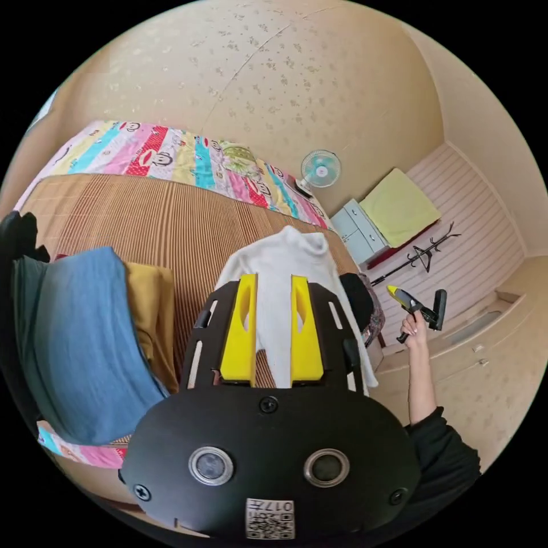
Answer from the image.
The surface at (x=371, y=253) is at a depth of 73.4 inches.
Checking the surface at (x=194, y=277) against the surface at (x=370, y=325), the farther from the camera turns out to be the surface at (x=370, y=325).
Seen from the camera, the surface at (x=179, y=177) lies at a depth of 21.1 inches.
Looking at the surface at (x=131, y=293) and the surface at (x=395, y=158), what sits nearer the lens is the surface at (x=131, y=293).
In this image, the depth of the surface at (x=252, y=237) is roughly 25.2 inches.
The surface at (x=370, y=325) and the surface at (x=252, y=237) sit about 32.3 inches from each other.
